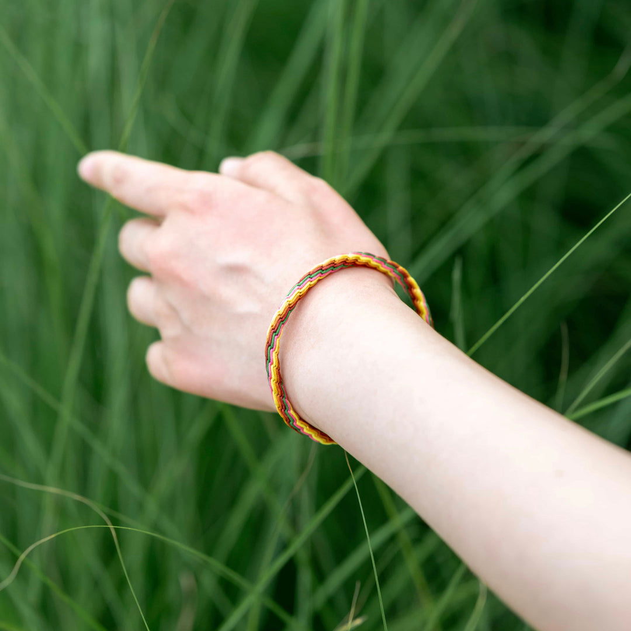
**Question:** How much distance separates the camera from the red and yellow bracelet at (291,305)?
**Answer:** It's about 28.5 centimeters away.

